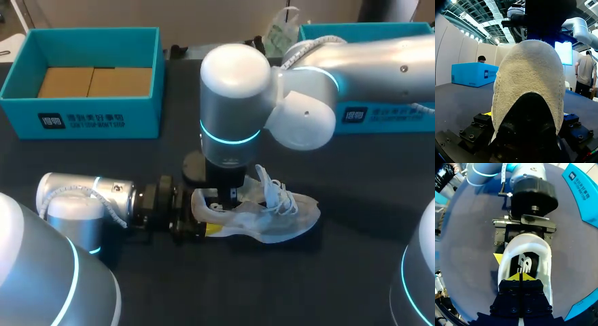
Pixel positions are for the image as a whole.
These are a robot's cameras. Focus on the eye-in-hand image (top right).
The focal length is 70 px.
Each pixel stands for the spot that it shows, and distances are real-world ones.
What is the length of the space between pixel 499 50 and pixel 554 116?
2.936 m

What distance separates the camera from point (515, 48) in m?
0.072

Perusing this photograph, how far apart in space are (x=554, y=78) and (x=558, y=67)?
16mm

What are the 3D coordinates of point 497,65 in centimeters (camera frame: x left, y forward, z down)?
(73.8, 266.8, -63.0)

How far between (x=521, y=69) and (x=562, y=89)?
0.153 feet

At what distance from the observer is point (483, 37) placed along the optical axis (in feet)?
15.505

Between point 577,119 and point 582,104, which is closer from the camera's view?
point 577,119

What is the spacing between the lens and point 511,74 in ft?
0.219

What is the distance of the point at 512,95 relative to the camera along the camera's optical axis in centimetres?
6.3

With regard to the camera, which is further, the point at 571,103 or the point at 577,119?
the point at 571,103

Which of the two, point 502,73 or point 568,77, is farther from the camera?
point 568,77

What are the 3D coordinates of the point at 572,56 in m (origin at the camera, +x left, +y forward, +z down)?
(-1.284, 1.247, -0.613)

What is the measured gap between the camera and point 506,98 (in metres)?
0.064

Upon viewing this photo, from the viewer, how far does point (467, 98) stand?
206 millimetres

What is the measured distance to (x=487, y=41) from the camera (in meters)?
5.191

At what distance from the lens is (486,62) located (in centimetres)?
245.6

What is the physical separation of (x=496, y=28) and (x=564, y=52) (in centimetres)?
501.0
